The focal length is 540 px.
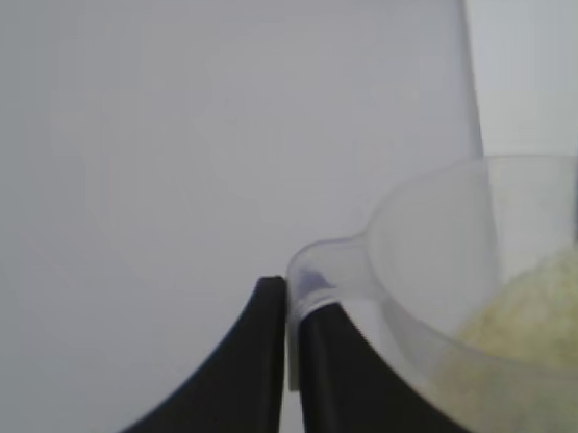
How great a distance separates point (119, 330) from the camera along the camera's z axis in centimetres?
48.4

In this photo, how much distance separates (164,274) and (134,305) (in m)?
0.037

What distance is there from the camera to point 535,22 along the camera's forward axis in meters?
0.500

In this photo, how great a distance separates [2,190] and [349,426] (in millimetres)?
513

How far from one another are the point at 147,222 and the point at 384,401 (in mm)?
467

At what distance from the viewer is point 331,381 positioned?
8.0cm

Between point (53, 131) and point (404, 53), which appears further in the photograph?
point (404, 53)

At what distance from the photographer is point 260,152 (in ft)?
1.850

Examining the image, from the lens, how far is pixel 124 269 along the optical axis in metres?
0.500

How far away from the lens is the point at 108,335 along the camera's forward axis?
48.1 centimetres

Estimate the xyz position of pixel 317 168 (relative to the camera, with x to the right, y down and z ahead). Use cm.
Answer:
(3.0, -5.2, 57.1)

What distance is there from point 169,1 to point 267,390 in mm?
601

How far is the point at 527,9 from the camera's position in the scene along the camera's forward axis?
1.705 ft

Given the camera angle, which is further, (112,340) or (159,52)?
(159,52)

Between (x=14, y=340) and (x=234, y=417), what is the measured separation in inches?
18.24

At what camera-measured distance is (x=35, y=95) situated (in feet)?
1.753

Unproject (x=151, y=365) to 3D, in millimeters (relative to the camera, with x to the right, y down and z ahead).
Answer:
(-120, 130, 479)

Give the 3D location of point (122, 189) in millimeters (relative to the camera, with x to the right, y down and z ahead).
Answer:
(-161, -26, 522)

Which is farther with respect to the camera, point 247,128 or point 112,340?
point 247,128

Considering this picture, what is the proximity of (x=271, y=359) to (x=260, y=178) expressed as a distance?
18.57 inches

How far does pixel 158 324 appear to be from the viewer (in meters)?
0.491
